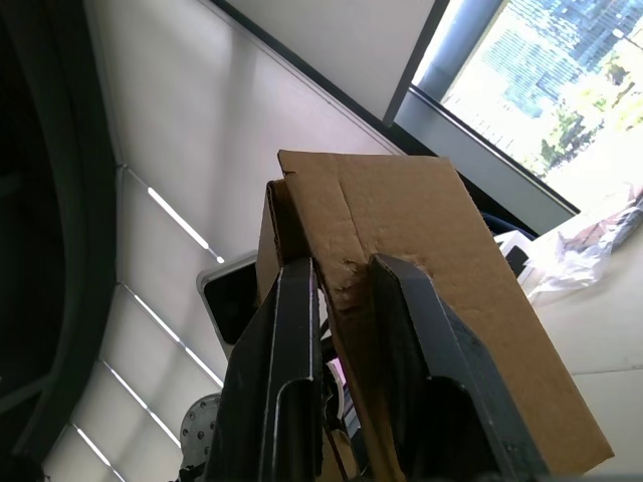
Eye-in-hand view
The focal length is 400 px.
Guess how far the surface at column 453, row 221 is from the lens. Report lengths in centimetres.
About 13.0 centimetres
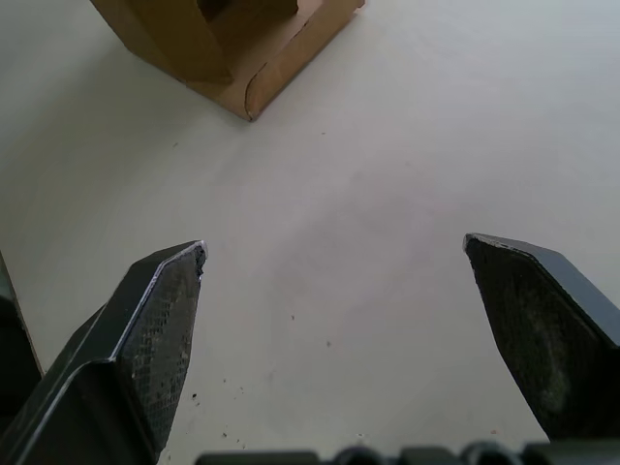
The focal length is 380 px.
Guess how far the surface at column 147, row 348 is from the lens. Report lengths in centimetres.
About 6.4 centimetres
